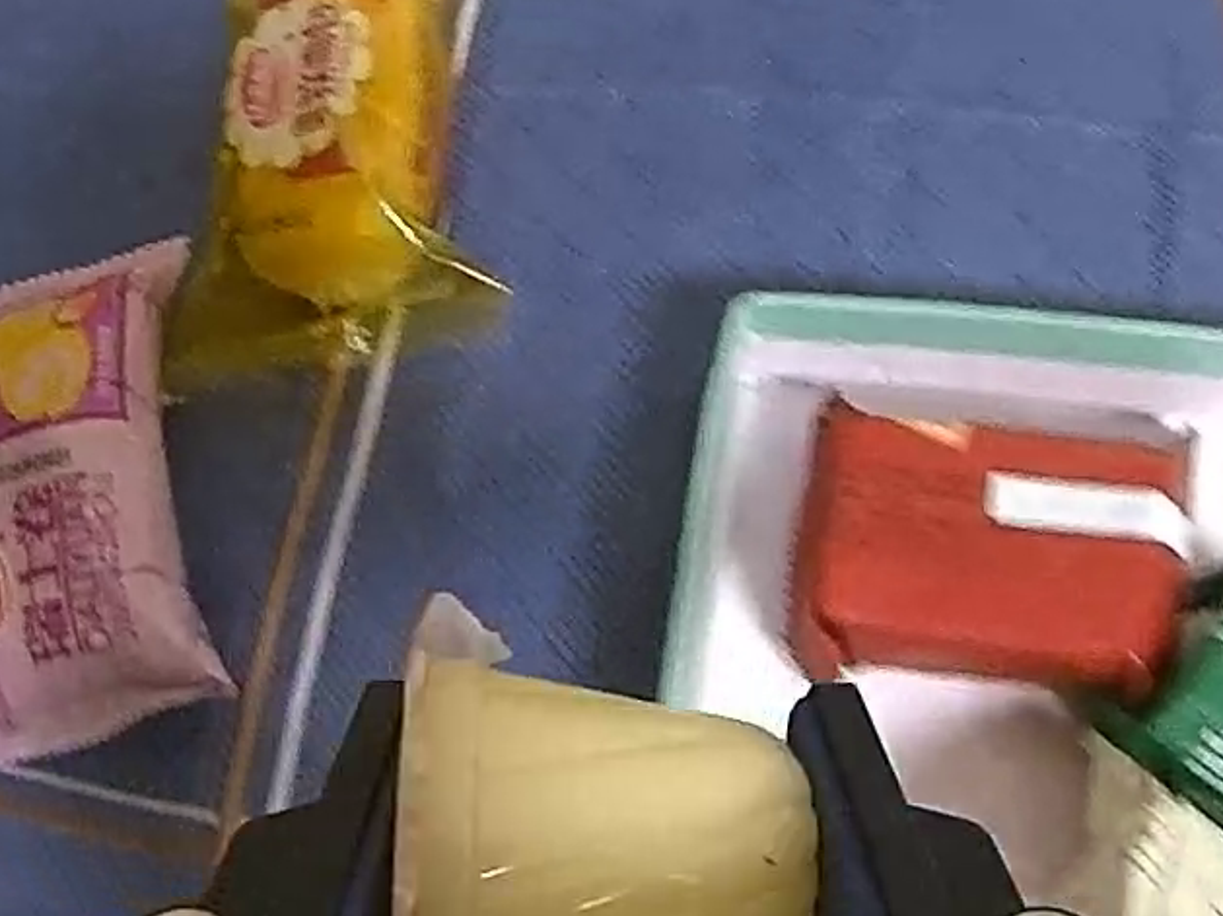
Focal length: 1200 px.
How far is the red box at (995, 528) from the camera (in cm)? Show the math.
True size ≈ 4.4 cm
Edge pixels: (978, 677), (1007, 426)
Size in the image = sqrt((1007 - 978)^2 + (677 - 426)^2) = 253 px
Distance = focal length * true size / size in the image = 1200 * 4.4 / 253 = 20.9 cm
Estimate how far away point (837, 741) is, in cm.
10.7
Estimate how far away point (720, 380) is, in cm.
21.2
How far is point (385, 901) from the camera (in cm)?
9.4
